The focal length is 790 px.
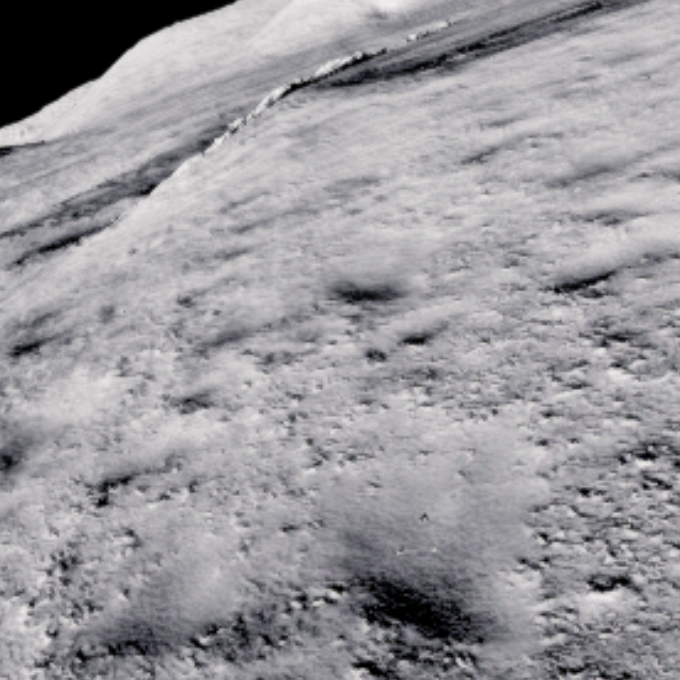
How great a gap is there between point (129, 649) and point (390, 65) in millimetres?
20011

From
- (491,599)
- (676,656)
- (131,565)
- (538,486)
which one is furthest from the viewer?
(131,565)

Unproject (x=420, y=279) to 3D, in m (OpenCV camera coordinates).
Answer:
(0.77, -0.61, 7.49)

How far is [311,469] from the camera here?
5.49 metres

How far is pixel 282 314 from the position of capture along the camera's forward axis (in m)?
8.31

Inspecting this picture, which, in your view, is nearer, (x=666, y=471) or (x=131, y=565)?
(x=666, y=471)

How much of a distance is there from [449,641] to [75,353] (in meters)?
8.63

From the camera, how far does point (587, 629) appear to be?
3.40 m

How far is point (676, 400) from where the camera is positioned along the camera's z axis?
4392 mm

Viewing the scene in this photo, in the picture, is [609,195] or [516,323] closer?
[516,323]

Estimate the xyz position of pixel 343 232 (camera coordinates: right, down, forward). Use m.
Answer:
(0.05, -1.39, 9.79)

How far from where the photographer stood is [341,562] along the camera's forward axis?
4.47 meters

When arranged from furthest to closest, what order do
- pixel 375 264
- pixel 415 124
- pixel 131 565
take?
1. pixel 415 124
2. pixel 375 264
3. pixel 131 565

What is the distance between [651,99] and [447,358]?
487cm

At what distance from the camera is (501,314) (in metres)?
6.21

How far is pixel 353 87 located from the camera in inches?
702

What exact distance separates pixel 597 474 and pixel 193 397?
14.1 feet

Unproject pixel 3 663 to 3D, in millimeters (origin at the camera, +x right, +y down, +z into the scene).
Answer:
(-2016, 1899, 5058)

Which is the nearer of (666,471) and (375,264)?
(666,471)

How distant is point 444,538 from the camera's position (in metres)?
4.28

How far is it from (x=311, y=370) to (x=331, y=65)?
2692cm

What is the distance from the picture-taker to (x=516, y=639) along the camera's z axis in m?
3.51

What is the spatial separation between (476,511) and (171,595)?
1.89 meters
